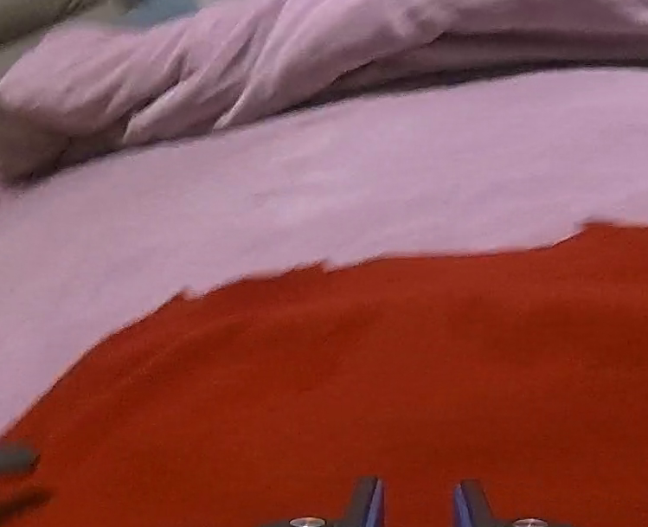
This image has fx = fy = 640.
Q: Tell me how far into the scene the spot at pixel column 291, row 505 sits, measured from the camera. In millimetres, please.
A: Its depth is about 209 millimetres.
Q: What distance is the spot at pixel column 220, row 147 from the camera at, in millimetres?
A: The depth is 850 millimetres.
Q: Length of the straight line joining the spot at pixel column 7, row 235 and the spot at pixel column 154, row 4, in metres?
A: I'd say 1.648 metres.
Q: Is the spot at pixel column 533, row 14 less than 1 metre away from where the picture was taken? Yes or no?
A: yes
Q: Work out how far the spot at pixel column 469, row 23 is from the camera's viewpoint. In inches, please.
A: Approximately 29.0 inches.
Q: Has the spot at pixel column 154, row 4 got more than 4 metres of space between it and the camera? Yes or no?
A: no
